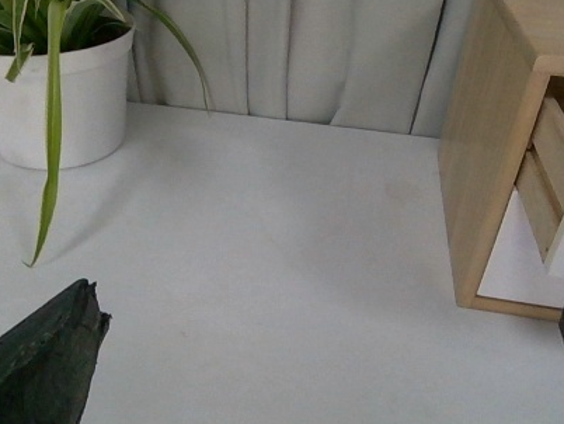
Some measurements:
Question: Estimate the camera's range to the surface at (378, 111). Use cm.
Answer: 68.0 cm.

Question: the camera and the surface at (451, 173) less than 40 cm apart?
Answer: No.

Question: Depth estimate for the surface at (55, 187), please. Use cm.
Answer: 44.6 cm.

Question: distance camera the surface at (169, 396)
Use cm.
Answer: 37.2 cm.

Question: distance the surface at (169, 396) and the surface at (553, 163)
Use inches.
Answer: 11.1 in.

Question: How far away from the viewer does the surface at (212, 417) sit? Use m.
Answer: 0.361 m.

